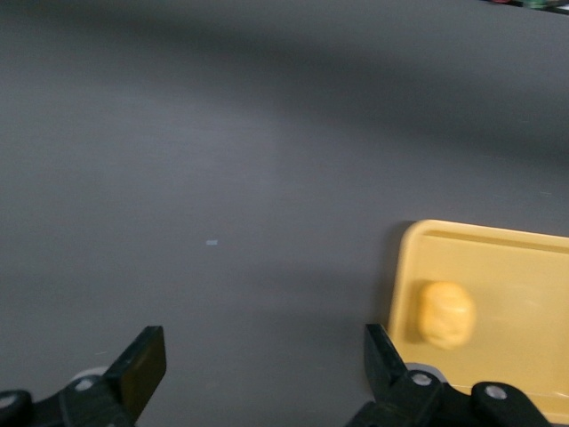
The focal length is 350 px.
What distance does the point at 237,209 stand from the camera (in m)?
0.475

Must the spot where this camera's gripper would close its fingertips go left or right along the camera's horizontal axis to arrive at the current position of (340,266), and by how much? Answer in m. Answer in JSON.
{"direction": "right", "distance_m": 0.085}

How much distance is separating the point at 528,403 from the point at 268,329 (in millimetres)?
418

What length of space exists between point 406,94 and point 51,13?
19.04 inches

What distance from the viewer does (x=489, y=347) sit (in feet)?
1.652

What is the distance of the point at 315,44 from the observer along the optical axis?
466 millimetres

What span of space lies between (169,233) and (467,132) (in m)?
0.440

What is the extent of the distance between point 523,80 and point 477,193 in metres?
0.171

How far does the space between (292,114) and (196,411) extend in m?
0.441

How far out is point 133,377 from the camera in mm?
121

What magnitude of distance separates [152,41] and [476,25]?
1.457 feet

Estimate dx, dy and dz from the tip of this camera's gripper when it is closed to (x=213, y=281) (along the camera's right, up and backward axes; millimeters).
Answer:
(-92, -27, -315)

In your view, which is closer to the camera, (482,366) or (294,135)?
(294,135)

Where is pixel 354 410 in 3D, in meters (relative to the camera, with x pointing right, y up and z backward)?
(0.098, -0.283, -0.502)

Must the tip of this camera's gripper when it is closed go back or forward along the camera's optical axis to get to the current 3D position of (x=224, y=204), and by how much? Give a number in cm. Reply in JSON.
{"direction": "forward", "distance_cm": 30.9}

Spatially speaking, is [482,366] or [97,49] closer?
[97,49]

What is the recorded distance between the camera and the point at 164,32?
455mm

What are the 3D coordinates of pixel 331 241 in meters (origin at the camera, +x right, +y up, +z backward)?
(0.062, -0.034, -0.484)

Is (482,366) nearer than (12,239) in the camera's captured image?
No

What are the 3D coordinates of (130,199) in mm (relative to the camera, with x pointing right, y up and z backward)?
(-213, 24, -466)

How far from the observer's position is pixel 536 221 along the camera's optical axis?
49.8cm

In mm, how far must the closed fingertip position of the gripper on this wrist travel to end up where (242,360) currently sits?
358

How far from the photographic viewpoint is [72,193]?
0.461m

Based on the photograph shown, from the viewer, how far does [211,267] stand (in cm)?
47.8

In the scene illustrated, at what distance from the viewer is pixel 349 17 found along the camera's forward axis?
1.530ft
